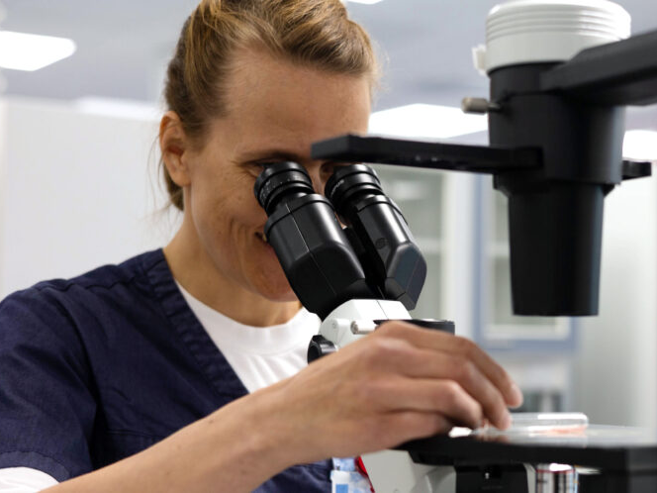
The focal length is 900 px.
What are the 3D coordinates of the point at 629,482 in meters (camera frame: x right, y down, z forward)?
(0.17, 0.13, 0.50)

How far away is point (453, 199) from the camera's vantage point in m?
3.31

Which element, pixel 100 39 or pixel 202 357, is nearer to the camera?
pixel 202 357

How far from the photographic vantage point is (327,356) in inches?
24.1

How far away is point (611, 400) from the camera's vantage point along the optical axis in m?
3.77

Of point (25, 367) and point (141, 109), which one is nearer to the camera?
point (25, 367)

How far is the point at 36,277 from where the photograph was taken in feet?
5.92

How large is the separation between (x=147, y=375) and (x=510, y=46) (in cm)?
65

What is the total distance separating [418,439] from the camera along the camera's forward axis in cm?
58

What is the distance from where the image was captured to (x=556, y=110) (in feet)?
1.99

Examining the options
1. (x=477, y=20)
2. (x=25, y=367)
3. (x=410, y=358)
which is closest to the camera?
(x=410, y=358)

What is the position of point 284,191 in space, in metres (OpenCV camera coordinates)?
(-0.04, -0.05, 0.86)

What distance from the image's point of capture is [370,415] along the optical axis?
1.87 feet

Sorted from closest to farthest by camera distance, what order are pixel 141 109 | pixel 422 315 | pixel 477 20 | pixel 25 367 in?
pixel 25 367
pixel 141 109
pixel 422 315
pixel 477 20

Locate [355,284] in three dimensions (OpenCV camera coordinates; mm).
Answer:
(24, 34, 798)

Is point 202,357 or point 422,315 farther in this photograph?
point 422,315

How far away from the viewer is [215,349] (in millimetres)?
1125

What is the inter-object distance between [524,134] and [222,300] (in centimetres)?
64

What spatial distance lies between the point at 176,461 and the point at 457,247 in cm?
270

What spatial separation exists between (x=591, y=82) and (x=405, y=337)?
0.21 meters

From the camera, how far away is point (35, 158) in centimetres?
181

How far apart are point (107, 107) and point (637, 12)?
2.61 m

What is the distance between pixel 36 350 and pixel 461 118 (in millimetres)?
4690
